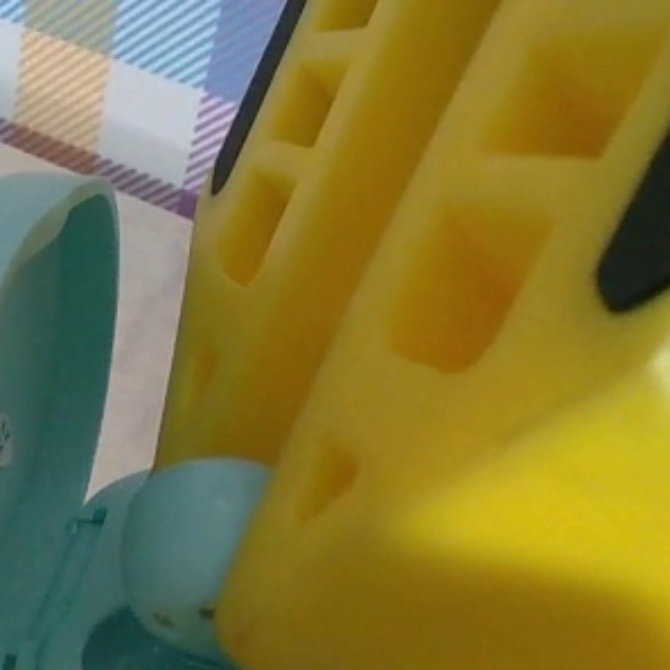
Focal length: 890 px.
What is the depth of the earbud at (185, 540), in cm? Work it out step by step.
Real span ≈ 1.3 cm
Endpoints: (161, 636), (206, 462)
Span in pixels = √((206 − 161)² + (636 − 462)²) = 180 px
Distance from the camera = focal length × real span / span in pixels = 890 × 1.3 / 180 = 6.4 cm
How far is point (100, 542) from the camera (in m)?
0.087
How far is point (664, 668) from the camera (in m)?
0.049
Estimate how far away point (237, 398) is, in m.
0.072
